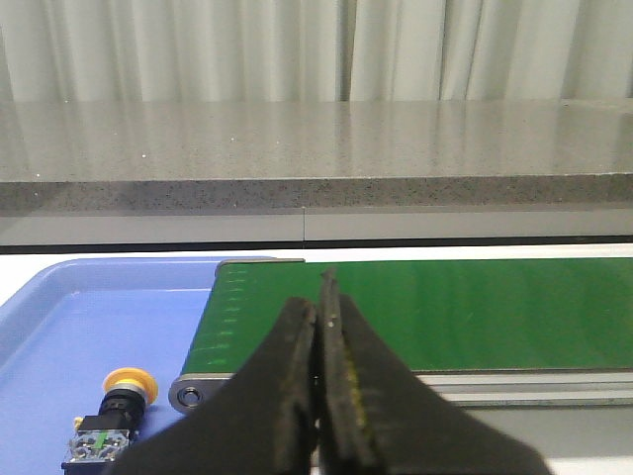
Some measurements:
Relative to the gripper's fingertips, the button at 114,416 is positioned 125 mm to the left, 153 mm down and 150 mm forward.
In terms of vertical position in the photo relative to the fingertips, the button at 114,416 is further down.
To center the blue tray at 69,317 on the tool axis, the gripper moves 227 mm to the left and 177 mm down.
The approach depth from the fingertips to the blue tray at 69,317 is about 305 mm.
